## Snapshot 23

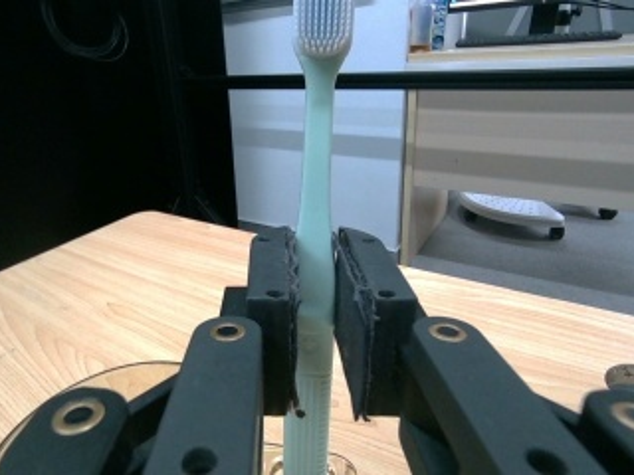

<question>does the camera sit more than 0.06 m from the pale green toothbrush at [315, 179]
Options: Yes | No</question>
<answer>Yes</answer>
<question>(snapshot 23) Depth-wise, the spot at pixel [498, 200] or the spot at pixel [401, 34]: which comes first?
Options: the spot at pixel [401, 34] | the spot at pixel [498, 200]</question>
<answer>the spot at pixel [401, 34]</answer>
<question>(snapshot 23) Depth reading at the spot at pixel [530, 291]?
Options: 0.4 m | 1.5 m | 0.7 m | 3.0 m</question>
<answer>1.5 m</answer>
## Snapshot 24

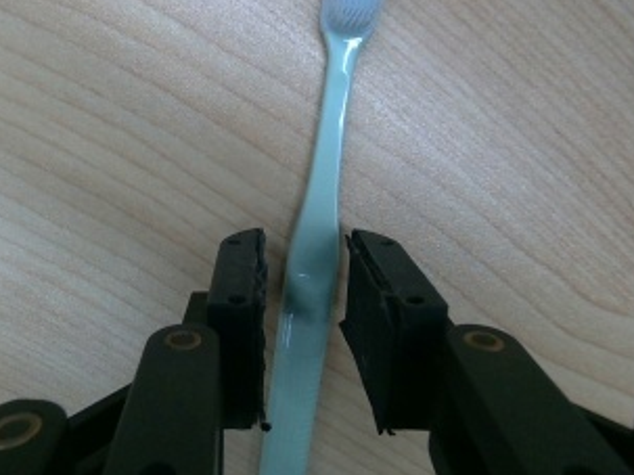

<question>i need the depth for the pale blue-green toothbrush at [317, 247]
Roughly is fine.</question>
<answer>0.1 m</answer>
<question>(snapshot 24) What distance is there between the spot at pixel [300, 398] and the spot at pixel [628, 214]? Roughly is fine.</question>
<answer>0.1 m</answer>
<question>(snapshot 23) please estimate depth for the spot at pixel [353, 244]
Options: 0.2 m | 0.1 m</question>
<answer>0.1 m</answer>
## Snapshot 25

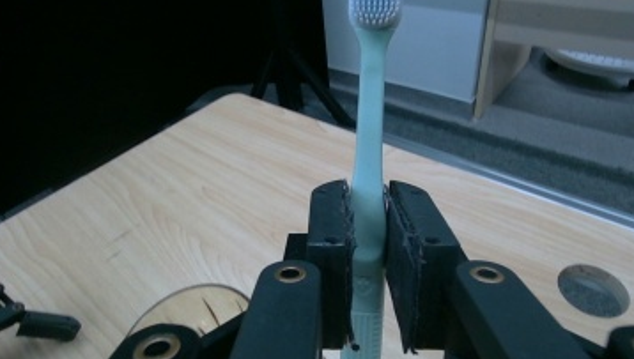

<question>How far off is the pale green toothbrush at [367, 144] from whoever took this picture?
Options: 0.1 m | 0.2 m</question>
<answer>0.1 m</answer>
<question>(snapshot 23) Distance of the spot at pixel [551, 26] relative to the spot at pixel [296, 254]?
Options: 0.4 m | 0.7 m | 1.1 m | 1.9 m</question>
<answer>1.9 m</answer>
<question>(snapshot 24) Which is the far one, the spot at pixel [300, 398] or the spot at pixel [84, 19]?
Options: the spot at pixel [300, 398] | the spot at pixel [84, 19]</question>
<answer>the spot at pixel [300, 398]</answer>
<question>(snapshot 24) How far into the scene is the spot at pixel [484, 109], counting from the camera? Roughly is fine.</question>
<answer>0.1 m</answer>
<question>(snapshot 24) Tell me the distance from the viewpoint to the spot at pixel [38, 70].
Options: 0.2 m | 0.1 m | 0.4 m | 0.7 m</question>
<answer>0.1 m</answer>
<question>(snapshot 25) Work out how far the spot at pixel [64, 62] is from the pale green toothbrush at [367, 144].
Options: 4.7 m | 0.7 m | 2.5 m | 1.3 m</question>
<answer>1.3 m</answer>
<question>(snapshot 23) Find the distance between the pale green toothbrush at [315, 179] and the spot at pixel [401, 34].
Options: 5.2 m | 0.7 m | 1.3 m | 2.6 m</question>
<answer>1.3 m</answer>
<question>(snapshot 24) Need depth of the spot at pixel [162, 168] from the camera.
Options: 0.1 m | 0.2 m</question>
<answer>0.1 m</answer>
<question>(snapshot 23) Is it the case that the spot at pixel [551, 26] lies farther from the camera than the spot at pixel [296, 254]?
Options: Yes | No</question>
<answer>Yes</answer>
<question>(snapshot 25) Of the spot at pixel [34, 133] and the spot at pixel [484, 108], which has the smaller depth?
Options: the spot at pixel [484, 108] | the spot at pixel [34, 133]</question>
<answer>the spot at pixel [34, 133]</answer>
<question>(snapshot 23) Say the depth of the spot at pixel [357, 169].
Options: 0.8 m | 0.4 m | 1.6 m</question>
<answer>1.6 m</answer>
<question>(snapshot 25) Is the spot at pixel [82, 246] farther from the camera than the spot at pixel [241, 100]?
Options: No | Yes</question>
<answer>No</answer>
